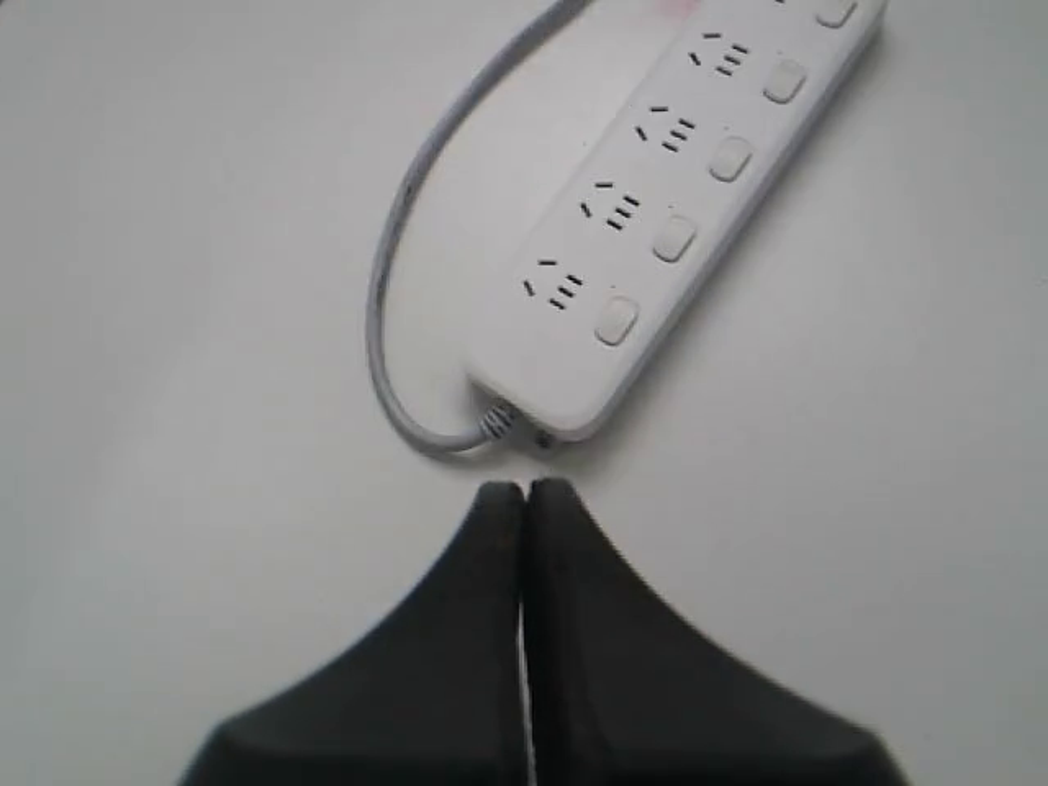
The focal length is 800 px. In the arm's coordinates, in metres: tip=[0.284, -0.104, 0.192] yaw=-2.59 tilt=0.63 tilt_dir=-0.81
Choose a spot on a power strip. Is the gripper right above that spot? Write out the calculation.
Power strip: at (639, 228)
Where the gripper would land: (604, 569)
Gap right in the picture ≈ 0.019 m
Gap up in the picture ≈ 0.138 m
Picture right, in the arm's axes = (cos(yaw), sin(yaw)) = (cos(-2.59), sin(-2.59)) = (-0.852, -0.524)
Picture up, in the arm's axes = (-sin(yaw), cos(yaw)) = (0.524, -0.852)
Move = gap right × picture right + gap up × picture up = 0.019 × (-0.852, -0.524) + 0.138 × (0.524, -0.852) = (0.056, -0.128) m
Goal = tip + move = (0.284, -0.104) + (0.056, -0.128) = (0.340, -0.232) m
Distance to move = √(0.056² + (-0.128)²) = 0.140 m
Lined up (within 0.02 m)? 0.140 ≥ 0.02, so no
